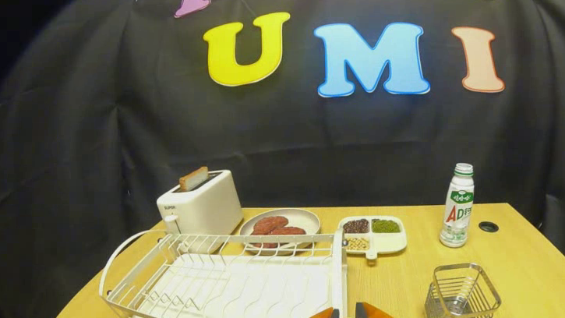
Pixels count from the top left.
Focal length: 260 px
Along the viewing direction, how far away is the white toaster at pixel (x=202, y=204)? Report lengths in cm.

About 53.1 centimetres.

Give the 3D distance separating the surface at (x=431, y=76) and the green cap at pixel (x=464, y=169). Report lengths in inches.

About 16.7 inches.

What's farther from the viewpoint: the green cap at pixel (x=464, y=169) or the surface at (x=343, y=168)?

The surface at (x=343, y=168).

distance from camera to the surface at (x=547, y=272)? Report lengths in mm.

About 229 millimetres.

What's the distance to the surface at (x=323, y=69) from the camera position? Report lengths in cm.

About 72.7 centimetres.

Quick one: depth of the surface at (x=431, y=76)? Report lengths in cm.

About 64.9 centimetres.

